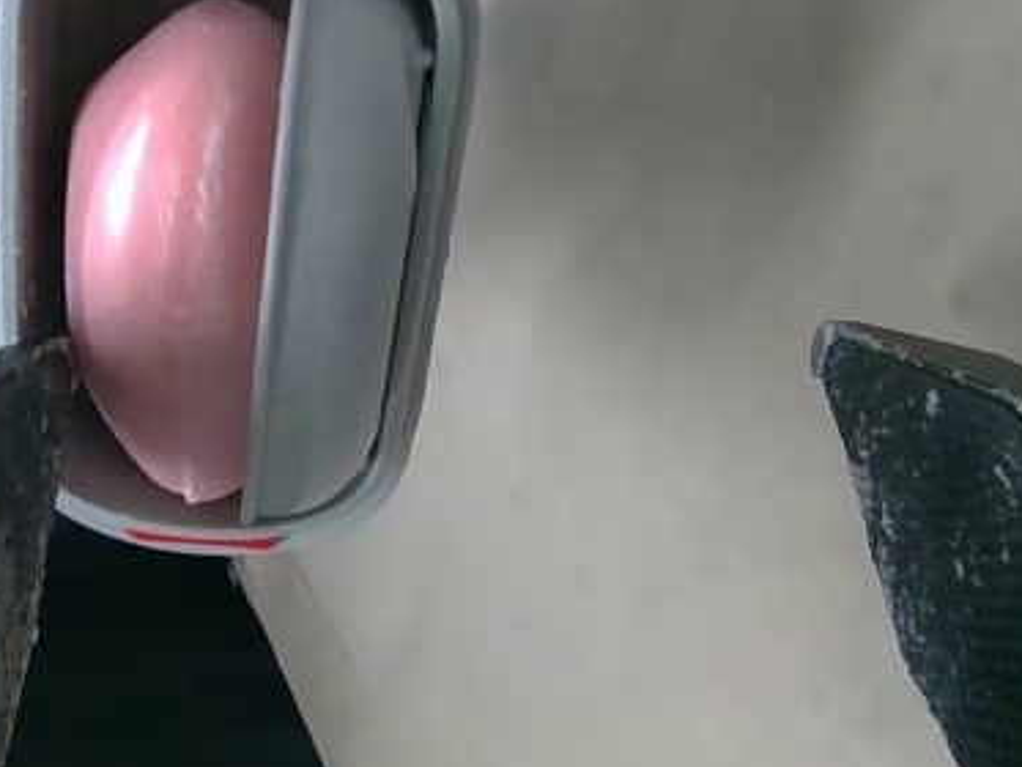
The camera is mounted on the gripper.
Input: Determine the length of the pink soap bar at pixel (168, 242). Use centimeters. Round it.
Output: 4 centimeters
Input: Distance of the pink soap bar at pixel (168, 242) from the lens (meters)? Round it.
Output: 0.09 meters
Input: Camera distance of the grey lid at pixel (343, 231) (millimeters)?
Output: 89 millimeters
